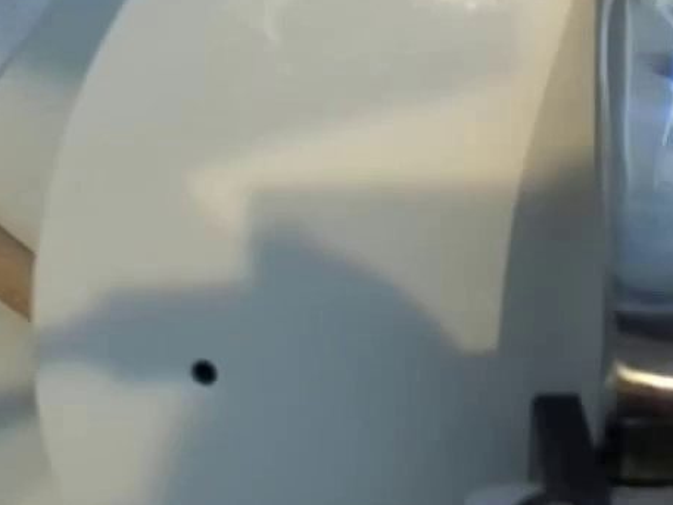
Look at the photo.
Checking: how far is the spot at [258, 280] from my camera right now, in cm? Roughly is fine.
17
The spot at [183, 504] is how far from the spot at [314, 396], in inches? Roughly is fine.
1
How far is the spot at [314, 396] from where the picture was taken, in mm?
175
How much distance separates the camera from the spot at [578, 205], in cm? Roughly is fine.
17
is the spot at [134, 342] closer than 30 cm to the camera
yes
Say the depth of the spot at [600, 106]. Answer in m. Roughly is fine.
0.15
